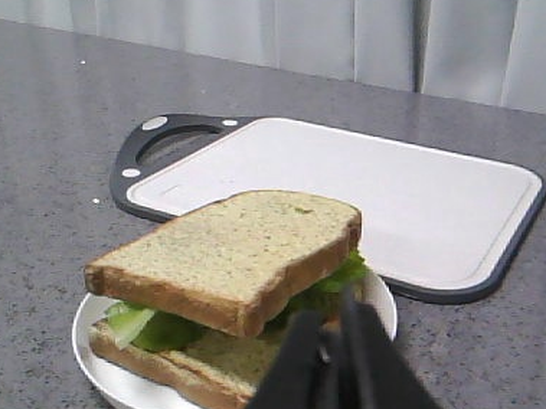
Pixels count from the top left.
Operator: 1000 millimeters: is the point at (417, 16) farther than that from the camera?
Robot: no
Operator: How far is the point at (216, 7) to the point at (458, 5)?
Robot: Close to 340 millimeters.
Operator: From where this photo was taken, how far away is the point at (458, 5)?
Robot: About 795 millimeters from the camera.
